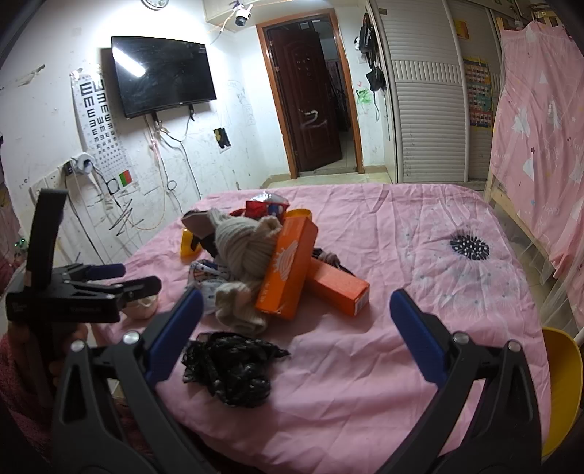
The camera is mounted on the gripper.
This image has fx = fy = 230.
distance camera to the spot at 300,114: 97.9 in
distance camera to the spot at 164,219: 46.4 in
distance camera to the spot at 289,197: 15.6 in
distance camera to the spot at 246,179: 87.9 in
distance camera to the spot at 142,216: 40.2 in
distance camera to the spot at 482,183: 64.5 in
